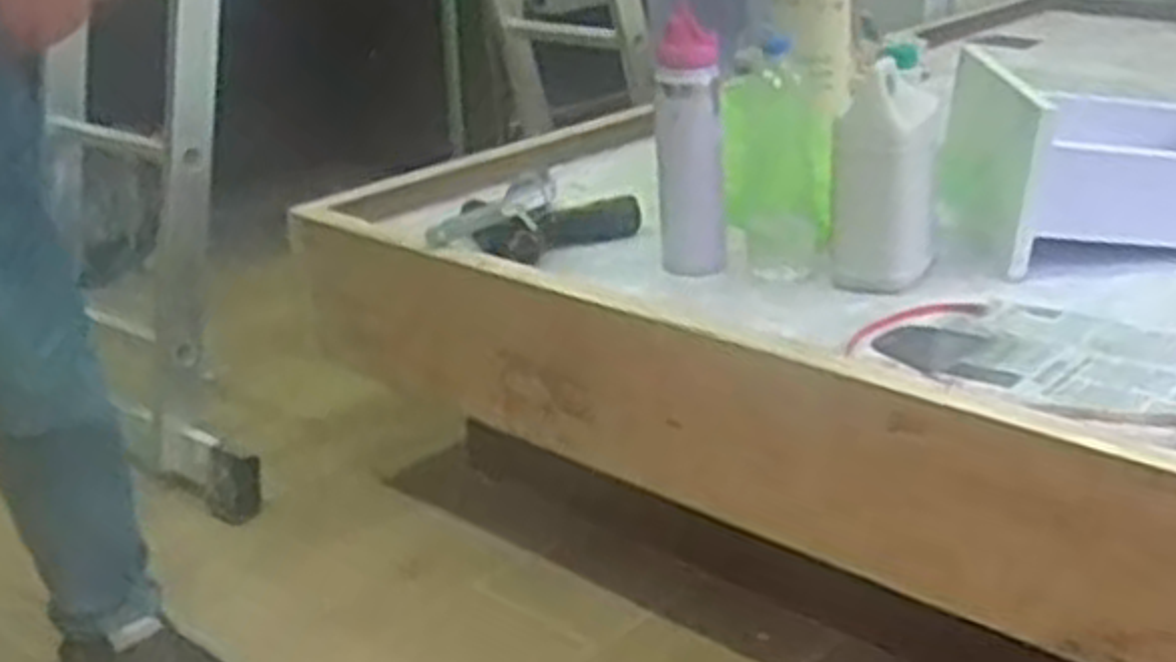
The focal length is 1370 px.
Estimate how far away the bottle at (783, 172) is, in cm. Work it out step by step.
Edge pixels: (777, 34), (776, 280)
Physical size ≈ 27.6 cm
Apparent size = √((777 − 776)² + (280 − 34)²) = 246 px
Distance = focal length × physical size ÷ apparent size = 1370 × 27.6 ÷ 246 = 153.7 cm
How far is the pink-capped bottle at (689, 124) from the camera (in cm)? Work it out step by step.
Edge pixels: (684, 4), (693, 277)
Physical size ≈ 30.4 cm
Apparent size = √((693 − 684)² + (277 − 4)²) = 273 px
Distance = focal length × physical size ÷ apparent size = 1370 × 30.4 ÷ 273 = 152.6 cm
